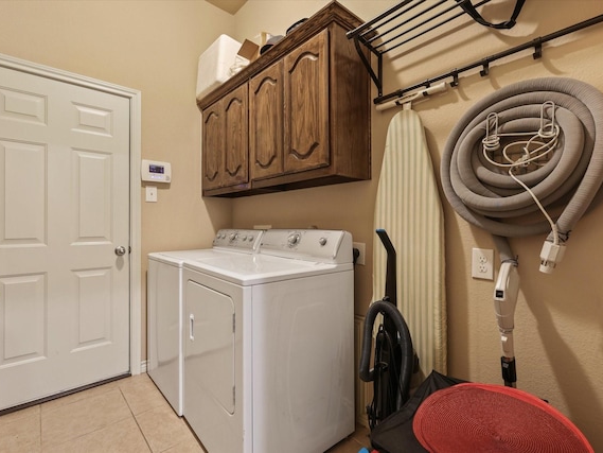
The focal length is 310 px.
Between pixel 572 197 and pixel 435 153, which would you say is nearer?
pixel 572 197

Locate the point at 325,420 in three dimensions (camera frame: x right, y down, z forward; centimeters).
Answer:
(12, 94, 150)

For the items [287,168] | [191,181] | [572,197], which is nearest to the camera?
[572,197]

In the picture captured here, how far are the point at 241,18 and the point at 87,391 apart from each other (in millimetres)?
3168

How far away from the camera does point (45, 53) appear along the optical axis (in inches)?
79.2

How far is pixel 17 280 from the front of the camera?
6.32 feet

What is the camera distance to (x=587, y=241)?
1.04 m

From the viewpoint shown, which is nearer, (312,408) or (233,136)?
(312,408)

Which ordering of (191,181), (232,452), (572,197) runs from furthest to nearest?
(191,181) > (232,452) > (572,197)

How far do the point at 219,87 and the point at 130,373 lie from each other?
87.8 inches

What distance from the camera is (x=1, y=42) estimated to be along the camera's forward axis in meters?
1.88

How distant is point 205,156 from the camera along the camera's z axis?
8.55 feet

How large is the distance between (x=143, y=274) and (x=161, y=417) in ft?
3.31

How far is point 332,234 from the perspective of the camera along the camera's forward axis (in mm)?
1627

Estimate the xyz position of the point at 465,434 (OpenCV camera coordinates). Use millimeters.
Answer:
(431, 544, 807)

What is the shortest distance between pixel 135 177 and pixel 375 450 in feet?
7.40

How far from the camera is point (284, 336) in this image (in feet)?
4.37

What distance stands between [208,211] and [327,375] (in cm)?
176

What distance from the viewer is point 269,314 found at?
1.29 meters

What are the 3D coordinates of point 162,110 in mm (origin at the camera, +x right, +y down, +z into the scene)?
(-1089, -908, 2457)

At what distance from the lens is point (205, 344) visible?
149 centimetres

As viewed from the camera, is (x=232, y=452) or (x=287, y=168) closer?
(x=232, y=452)

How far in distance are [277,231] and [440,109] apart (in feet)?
3.74
